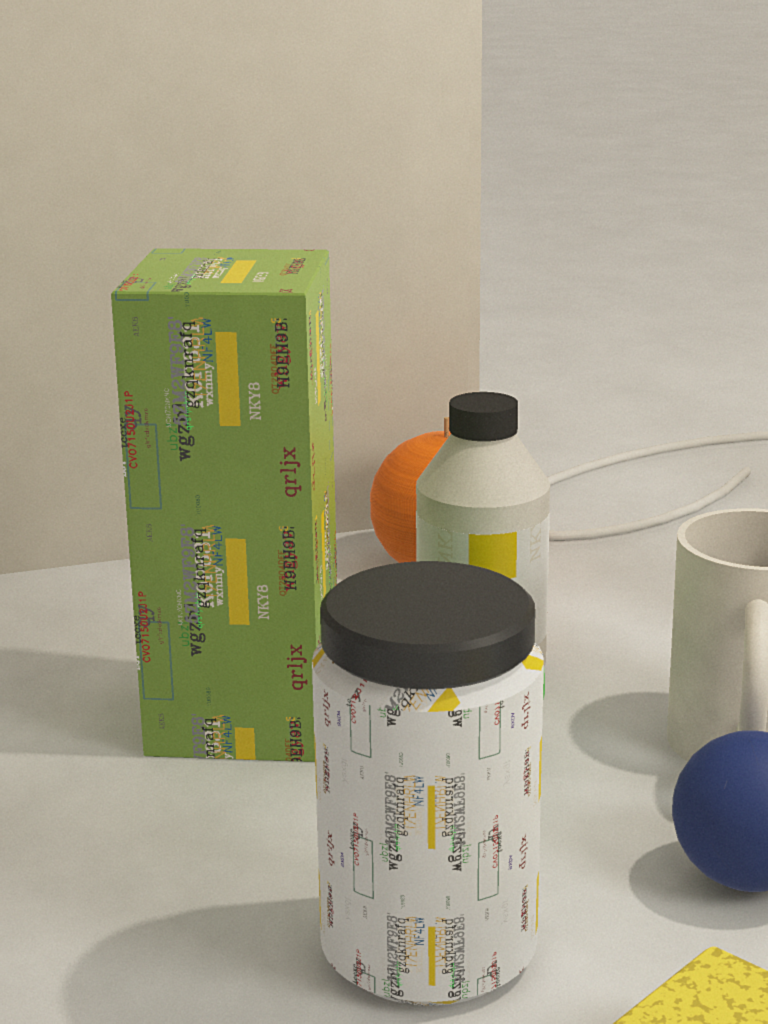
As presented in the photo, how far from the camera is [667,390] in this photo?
118.8 centimetres

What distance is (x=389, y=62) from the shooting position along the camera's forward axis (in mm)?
874

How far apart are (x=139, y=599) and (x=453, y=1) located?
0.361m

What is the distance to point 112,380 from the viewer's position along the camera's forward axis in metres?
0.890

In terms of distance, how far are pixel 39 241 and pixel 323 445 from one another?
22.8 centimetres

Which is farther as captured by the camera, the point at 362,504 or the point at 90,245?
the point at 362,504

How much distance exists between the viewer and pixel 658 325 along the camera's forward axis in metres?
1.342

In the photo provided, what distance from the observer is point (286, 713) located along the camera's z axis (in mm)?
713

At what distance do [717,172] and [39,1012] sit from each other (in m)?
1.534

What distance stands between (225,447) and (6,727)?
0.174 meters

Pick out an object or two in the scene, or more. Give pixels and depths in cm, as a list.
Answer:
- box (227, 494): 68.1 cm
- mug (719, 629): 68.7 cm

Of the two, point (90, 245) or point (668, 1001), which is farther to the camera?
point (90, 245)

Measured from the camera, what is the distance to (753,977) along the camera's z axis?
52.8cm

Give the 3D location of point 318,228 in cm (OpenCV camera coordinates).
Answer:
(-3.3, -14.4, 89.3)

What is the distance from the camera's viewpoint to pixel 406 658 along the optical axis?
1.717ft

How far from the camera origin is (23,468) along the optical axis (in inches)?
35.12

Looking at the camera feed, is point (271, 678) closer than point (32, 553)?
Yes

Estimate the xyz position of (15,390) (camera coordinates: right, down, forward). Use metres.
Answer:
(-0.184, -0.061, 0.877)
